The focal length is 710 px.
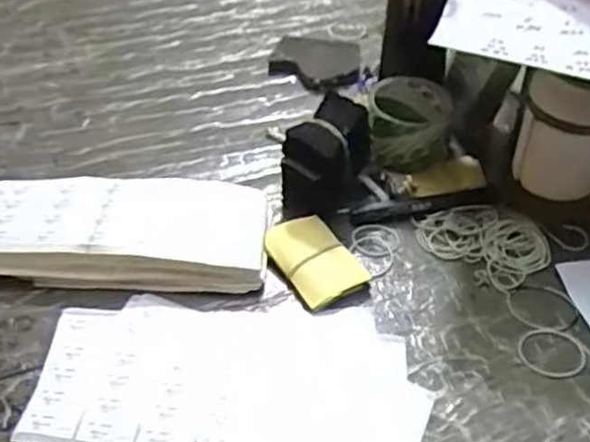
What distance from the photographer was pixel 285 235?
62.8 centimetres

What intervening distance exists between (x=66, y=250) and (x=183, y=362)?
0.141 metres

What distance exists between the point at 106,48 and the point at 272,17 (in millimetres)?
219

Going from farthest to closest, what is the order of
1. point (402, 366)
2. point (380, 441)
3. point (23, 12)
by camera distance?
point (23, 12) → point (402, 366) → point (380, 441)

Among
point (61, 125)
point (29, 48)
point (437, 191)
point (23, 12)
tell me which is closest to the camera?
point (437, 191)

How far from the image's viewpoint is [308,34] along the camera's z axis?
930 mm

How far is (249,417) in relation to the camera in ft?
1.705

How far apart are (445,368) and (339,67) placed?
417mm

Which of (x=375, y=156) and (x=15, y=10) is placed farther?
(x=15, y=10)

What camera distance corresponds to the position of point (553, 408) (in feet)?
1.726

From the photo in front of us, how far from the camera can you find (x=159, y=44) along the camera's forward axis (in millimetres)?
903

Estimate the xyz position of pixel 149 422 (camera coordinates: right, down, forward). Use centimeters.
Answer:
(-10.4, 14.5, 51.6)

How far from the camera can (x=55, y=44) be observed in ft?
2.899

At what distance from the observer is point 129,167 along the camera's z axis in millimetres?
725

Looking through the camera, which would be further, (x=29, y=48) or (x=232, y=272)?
(x=29, y=48)

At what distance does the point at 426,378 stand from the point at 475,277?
4.53 inches

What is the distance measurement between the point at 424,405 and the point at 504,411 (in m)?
0.061

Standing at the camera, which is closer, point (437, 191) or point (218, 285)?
point (218, 285)

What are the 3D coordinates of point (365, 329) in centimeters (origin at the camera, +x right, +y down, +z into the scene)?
(5.8, 8.9, 57.3)

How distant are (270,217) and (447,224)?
0.546ft

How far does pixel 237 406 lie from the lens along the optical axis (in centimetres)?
52.7

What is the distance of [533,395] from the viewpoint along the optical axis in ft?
1.756

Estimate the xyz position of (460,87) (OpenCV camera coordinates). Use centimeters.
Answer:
(17.1, -13.8, 72.4)
